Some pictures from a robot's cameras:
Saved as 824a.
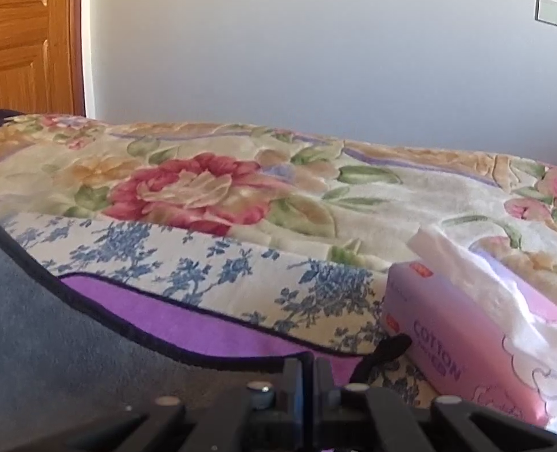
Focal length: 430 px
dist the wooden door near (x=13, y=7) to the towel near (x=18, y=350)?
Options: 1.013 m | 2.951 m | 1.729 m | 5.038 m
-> 1.729 m
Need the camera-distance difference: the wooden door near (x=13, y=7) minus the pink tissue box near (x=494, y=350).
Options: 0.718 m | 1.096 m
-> 1.096 m
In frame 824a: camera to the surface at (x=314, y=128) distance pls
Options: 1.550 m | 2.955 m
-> 1.550 m
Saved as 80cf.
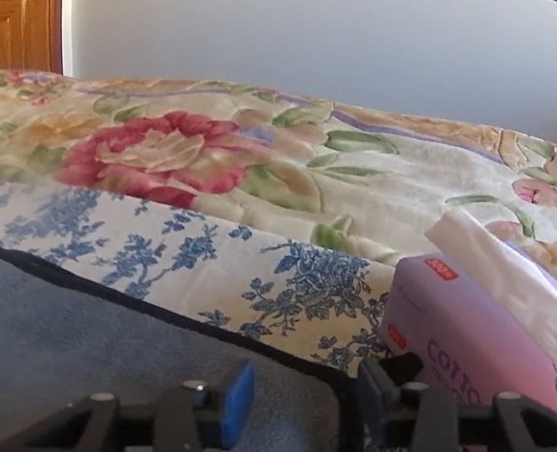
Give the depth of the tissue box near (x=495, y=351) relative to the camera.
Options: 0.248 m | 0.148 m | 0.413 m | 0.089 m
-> 0.148 m
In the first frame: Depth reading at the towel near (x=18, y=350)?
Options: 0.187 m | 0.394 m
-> 0.187 m
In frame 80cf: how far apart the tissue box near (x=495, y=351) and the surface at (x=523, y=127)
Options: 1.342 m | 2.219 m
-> 1.342 m
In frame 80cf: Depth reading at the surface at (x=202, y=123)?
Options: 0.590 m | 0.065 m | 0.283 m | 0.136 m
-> 0.590 m
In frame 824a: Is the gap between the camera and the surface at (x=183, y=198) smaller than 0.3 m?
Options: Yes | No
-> No
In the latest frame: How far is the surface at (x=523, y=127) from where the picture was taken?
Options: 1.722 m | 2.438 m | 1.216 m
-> 1.216 m
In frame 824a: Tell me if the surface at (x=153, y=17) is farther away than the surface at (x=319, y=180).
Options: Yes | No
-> Yes
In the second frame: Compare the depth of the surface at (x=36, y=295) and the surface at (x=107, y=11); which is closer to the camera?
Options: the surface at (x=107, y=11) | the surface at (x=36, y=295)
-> the surface at (x=36, y=295)
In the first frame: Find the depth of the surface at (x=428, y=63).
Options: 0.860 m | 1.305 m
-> 1.305 m
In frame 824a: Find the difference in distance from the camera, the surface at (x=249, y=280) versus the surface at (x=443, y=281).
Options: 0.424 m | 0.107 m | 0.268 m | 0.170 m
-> 0.107 m
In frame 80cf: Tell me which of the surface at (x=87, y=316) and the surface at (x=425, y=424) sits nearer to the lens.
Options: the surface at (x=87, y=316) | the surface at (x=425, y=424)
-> the surface at (x=425, y=424)
